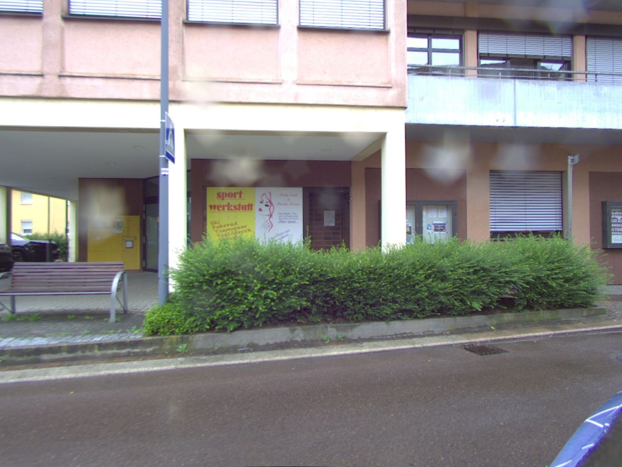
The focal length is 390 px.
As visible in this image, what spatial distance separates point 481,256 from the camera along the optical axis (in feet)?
20.7

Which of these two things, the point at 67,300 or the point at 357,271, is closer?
the point at 357,271

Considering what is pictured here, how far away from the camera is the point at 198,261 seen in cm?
503

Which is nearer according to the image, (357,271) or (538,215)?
(357,271)

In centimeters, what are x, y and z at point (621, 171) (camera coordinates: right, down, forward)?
(833, -160, 1089)

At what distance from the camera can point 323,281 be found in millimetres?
5522

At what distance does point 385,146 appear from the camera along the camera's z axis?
7.27 m

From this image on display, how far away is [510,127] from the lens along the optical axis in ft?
30.0

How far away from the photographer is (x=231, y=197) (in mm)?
9432

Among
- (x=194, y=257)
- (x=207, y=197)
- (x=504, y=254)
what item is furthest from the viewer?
(x=207, y=197)

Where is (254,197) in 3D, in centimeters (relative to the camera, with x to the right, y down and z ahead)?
(-141, -85, 952)

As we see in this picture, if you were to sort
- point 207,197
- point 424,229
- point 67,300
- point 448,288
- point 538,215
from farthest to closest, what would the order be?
point 538,215 > point 424,229 > point 207,197 > point 67,300 > point 448,288

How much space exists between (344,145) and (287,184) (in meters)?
1.85

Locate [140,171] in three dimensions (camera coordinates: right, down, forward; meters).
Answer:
(-5.06, -1.76, 11.17)

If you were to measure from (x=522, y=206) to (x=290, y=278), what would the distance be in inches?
317

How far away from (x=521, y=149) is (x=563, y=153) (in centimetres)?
120

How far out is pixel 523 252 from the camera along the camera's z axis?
23.2 ft

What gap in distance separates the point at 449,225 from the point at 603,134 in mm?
4279

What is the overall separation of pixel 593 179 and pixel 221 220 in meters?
9.89

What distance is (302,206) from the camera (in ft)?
31.7

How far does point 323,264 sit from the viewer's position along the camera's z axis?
18.3 ft

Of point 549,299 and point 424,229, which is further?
point 424,229

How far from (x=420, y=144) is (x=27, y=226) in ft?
120
